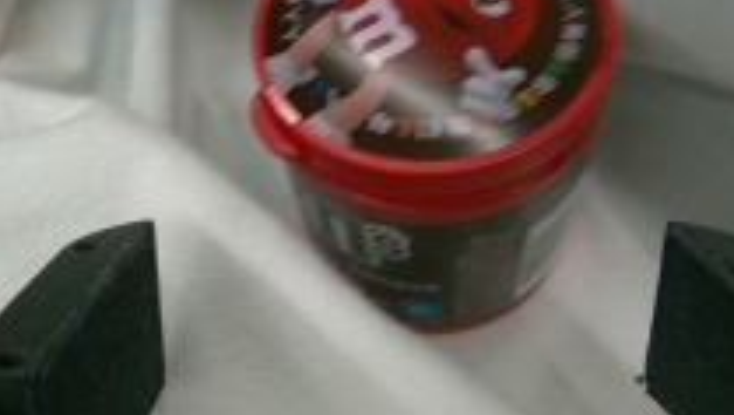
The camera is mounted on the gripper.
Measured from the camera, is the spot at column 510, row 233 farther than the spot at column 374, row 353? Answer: Yes.
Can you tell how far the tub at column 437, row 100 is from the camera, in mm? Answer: 123
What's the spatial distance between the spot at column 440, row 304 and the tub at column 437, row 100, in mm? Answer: 56
